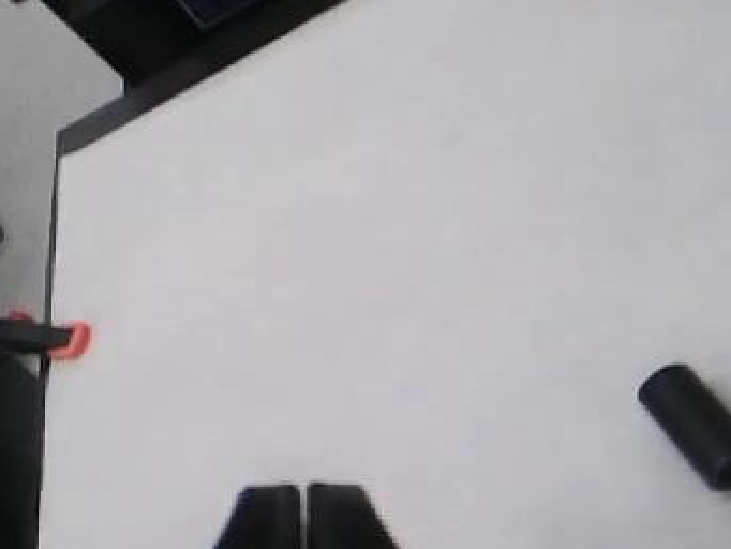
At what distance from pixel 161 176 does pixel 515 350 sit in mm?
222

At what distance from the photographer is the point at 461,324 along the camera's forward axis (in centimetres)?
37.2

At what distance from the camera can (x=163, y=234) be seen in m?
0.482

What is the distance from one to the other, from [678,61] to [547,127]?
0.050m

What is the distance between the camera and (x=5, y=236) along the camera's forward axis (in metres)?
1.734

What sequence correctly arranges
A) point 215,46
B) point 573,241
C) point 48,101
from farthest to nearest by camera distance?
1. point 48,101
2. point 215,46
3. point 573,241

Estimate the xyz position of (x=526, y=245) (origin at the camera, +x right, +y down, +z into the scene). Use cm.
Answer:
(5.6, -1.0, 37.5)

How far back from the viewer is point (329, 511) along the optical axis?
106mm

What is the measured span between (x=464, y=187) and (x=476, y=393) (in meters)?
0.087

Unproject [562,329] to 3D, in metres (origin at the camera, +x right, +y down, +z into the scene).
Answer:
(0.064, 0.018, 0.351)

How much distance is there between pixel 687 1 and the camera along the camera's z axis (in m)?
0.395

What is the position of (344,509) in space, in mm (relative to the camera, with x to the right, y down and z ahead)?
(-2, 24, 107)

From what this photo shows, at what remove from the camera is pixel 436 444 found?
0.353 m

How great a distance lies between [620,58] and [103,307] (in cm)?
24.6

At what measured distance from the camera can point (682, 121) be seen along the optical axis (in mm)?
369

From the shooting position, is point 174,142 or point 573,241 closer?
point 573,241

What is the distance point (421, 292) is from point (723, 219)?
0.346ft

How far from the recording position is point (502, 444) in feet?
1.116

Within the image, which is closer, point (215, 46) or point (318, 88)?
point (318, 88)

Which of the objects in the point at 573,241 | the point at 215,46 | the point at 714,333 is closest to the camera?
the point at 714,333

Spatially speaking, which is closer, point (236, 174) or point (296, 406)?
point (296, 406)

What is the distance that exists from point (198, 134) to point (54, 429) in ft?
0.512

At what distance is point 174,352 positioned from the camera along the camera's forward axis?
0.439m
